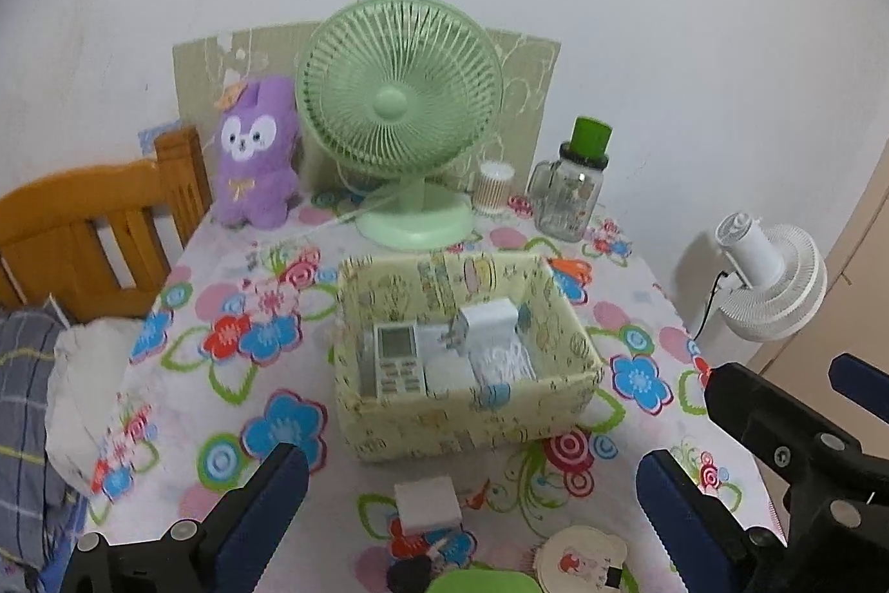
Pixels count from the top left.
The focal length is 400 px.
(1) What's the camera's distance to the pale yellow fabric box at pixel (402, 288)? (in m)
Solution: 0.368 m
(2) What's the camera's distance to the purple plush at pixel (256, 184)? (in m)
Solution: 0.462 m
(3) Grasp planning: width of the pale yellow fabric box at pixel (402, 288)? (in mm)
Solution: 198 mm
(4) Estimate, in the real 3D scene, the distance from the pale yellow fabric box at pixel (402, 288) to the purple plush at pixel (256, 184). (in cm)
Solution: 29.9 cm
